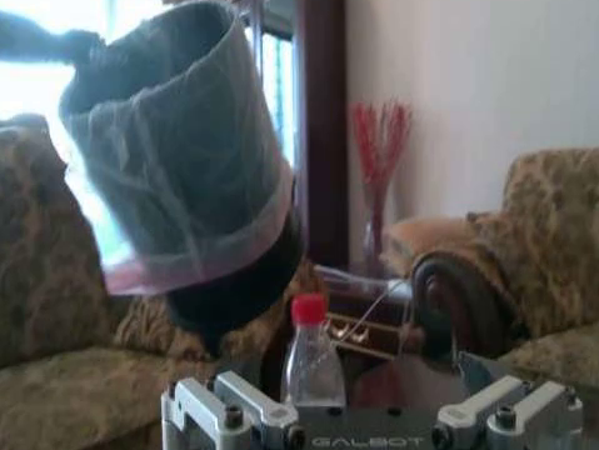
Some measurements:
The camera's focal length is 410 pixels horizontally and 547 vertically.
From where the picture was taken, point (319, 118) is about 2595 millimetres away.
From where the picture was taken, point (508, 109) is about 2032 millimetres away.
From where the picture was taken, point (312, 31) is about 2538 millimetres away.
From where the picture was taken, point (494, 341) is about 1270 millimetres away.
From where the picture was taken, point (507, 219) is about 1398 millimetres away.
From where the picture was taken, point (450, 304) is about 1340 millimetres away.
